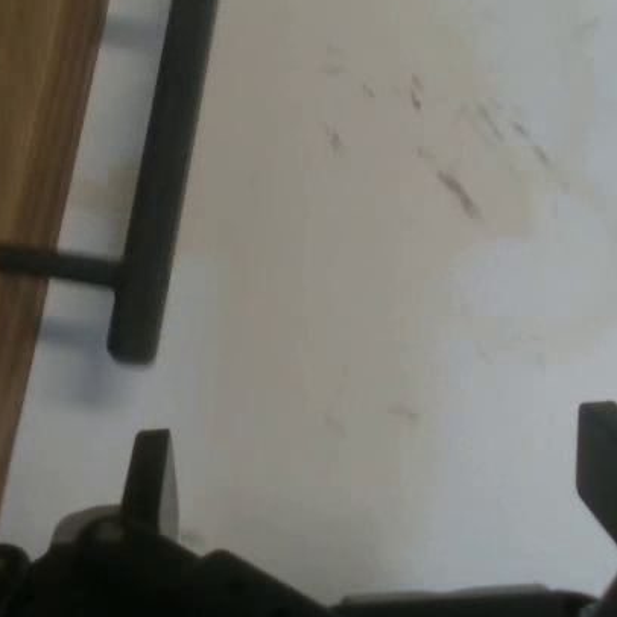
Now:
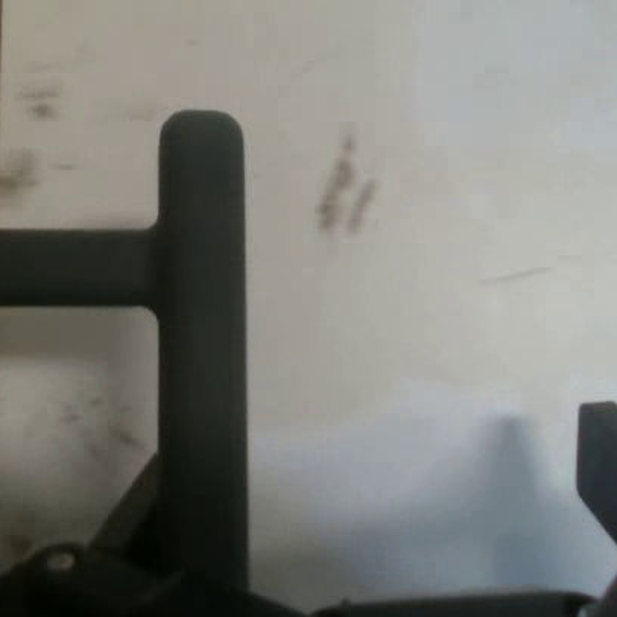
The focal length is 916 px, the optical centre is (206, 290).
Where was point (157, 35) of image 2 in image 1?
out of view
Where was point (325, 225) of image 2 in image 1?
out of view
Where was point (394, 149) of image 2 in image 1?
out of view
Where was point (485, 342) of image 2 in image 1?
out of view
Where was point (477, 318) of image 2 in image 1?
out of view
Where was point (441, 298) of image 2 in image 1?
out of view
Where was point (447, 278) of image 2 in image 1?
out of view
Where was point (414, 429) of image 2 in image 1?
out of view
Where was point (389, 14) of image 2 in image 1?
out of view
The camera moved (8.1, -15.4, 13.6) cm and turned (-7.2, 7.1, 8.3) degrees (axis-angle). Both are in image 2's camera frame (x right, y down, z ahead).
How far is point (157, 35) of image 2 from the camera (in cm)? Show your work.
Same point in image 1: out of view, so can't triangulate
Depth ≈ 23.1 cm
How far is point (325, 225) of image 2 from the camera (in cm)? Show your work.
Same point in image 1: out of view, so can't triangulate
Depth ≈ 22.4 cm
